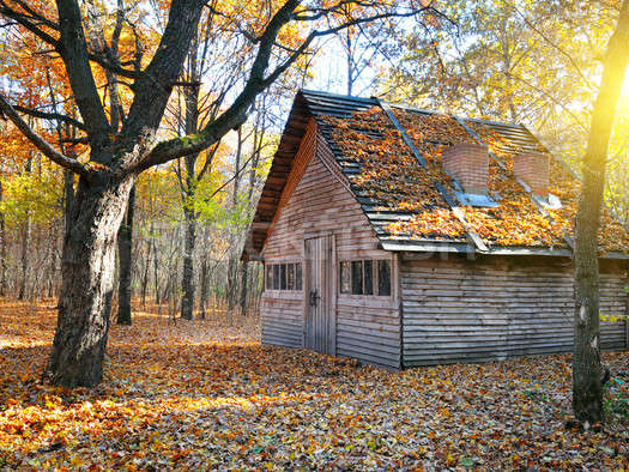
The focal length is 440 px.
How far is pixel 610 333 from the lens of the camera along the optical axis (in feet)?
40.3

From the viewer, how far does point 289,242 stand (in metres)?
14.0

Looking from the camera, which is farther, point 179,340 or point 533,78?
point 533,78

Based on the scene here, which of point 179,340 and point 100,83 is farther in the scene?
point 100,83

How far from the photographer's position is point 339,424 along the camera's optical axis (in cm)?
611

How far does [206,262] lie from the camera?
21423mm

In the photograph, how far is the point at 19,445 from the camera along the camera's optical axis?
194 inches

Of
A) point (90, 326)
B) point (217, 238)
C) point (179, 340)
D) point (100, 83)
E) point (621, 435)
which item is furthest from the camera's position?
point (217, 238)

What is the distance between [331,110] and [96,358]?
27.7 feet

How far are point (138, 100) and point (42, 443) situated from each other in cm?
522

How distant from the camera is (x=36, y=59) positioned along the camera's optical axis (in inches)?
654

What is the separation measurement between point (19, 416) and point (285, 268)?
9216 mm

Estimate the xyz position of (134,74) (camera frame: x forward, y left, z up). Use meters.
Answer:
(7.30, 2.98, 2.67)

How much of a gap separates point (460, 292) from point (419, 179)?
2.89 m

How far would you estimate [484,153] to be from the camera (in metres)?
11.7

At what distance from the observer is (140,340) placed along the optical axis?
13.3 meters

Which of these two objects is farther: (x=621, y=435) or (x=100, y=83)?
(x=100, y=83)

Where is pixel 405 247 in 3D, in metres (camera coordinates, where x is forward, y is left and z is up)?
(8.78, -1.79, -0.23)

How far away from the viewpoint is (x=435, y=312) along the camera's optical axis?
31.8 ft

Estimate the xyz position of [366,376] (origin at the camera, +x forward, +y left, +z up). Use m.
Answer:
(9.17, -1.06, -2.91)

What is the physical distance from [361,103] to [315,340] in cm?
704

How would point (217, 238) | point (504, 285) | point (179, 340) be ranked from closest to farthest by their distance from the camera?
point (504, 285), point (179, 340), point (217, 238)

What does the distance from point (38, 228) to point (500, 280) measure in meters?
25.3
